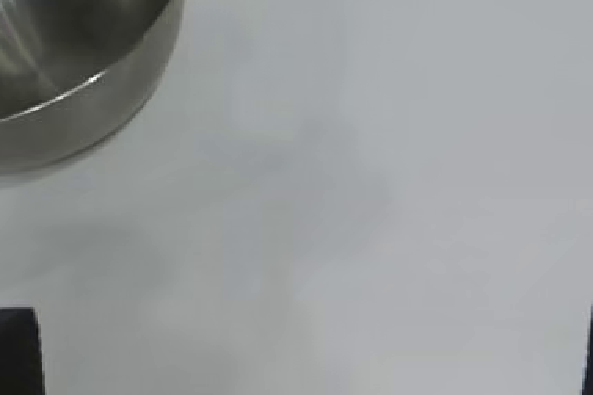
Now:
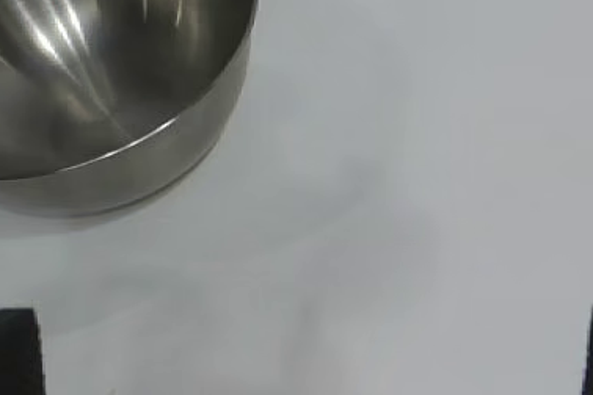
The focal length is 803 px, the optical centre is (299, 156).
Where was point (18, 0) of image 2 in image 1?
out of view
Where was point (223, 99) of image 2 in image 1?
[157, 51]
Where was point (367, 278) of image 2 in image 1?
[307, 232]
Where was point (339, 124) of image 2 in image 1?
[277, 78]
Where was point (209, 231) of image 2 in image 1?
[144, 187]
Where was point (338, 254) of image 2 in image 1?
[276, 209]
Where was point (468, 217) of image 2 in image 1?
[406, 170]
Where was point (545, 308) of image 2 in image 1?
[481, 258]
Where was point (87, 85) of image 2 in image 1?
[12, 37]
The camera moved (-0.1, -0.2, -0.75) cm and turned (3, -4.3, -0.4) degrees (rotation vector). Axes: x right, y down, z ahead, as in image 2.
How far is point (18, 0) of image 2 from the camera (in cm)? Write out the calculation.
Match in image 1: out of view, so can't triangulate
Depth by eye: about 49.3 cm
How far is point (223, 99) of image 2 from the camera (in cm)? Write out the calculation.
Match in image 1: (157, 51)
Lens distortion: small
With the camera's turn undone = (157, 51) rotated by (-3, 4.3, 0.4) degrees = (220, 94)
Parallax in y = 94 - 99 = -5 px, too small to triangulate
Depth by eye: about 41.4 cm
